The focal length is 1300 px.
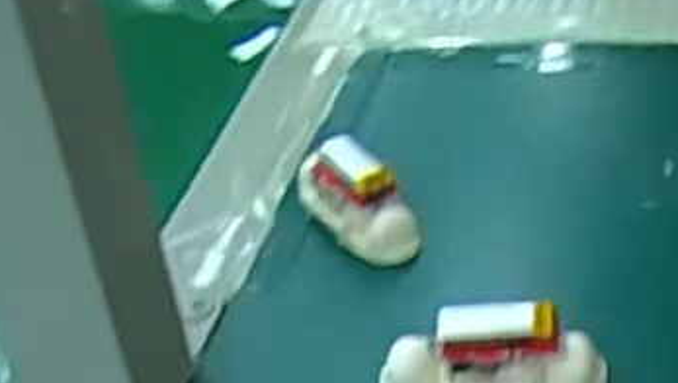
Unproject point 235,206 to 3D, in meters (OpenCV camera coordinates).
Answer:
(-0.038, 0.005, 0.482)

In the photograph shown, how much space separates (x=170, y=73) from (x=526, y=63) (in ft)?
0.823

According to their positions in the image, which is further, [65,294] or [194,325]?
[194,325]

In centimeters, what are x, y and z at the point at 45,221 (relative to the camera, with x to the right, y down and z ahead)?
(-7.9, 0.8, 35.6)

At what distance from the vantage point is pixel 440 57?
0.554 meters

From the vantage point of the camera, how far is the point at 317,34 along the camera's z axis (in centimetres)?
58.4

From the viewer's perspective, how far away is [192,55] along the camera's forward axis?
2.368 ft

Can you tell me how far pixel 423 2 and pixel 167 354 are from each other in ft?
0.843

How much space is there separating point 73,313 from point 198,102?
0.368m

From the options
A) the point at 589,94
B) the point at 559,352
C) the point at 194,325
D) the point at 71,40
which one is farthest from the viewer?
the point at 589,94

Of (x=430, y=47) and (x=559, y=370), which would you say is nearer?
(x=559, y=370)

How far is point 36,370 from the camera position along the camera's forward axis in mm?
381

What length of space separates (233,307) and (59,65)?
12.8 centimetres

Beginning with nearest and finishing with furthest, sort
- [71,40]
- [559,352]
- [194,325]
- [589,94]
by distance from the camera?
[71,40] → [559,352] → [194,325] → [589,94]

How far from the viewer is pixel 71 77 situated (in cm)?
33.4

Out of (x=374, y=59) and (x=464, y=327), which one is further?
(x=374, y=59)

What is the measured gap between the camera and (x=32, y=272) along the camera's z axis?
36.5 centimetres

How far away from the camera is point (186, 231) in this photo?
0.466 meters

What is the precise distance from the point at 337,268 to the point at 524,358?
10.0 centimetres

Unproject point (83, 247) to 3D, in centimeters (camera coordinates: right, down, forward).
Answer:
(-7.0, 1.5, 35.9)

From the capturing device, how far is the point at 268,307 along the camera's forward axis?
0.436m

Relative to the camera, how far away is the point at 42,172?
1.137 feet
